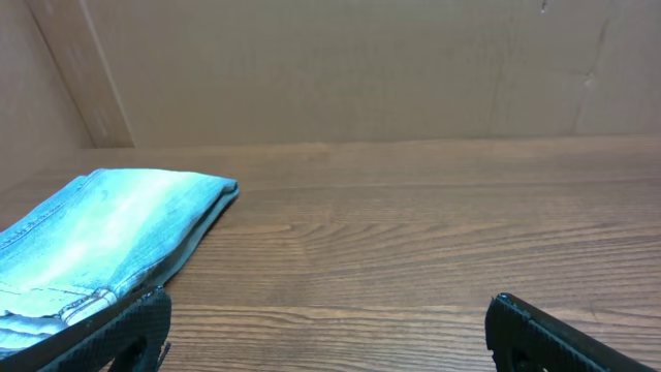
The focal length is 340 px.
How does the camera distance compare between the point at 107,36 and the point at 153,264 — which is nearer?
the point at 153,264

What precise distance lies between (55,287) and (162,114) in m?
0.413

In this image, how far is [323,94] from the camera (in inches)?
22.89

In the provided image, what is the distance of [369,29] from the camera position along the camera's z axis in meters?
0.528

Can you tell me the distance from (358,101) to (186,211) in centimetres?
34.9

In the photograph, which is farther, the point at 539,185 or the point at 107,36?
the point at 107,36

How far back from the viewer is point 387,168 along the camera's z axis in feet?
1.700

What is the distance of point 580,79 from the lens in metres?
0.546

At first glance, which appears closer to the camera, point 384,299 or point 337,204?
point 384,299

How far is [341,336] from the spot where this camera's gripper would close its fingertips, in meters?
0.199

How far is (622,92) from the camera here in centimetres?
55.3

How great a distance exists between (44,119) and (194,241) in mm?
456

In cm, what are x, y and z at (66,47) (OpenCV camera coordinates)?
(-45.3, -23.9, 56.8)

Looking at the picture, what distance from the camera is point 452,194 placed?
0.447 metres

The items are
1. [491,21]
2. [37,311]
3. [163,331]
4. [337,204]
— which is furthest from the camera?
[491,21]

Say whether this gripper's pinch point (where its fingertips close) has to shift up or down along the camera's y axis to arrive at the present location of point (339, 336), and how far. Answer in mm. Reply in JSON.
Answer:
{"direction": "down", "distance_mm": 89}

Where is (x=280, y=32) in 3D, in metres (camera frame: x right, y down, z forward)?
(-0.082, -0.247, 0.536)

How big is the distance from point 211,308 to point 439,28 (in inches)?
19.79

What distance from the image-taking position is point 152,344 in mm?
86

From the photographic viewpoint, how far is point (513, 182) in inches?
18.26

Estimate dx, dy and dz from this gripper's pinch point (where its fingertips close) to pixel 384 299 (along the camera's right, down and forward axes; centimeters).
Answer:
(4.9, 6.8, 20.9)

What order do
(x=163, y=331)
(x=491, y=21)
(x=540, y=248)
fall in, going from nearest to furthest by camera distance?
(x=163, y=331) → (x=540, y=248) → (x=491, y=21)

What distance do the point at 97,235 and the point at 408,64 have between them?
1.607 feet

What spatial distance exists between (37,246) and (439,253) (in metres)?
0.409

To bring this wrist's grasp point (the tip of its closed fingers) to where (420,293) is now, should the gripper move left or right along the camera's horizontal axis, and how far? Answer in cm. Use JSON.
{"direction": "right", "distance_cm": 8.3}

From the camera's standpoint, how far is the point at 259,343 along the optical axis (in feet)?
0.893

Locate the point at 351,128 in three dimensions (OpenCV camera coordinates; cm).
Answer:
(3.6, -10.5, 60.9)
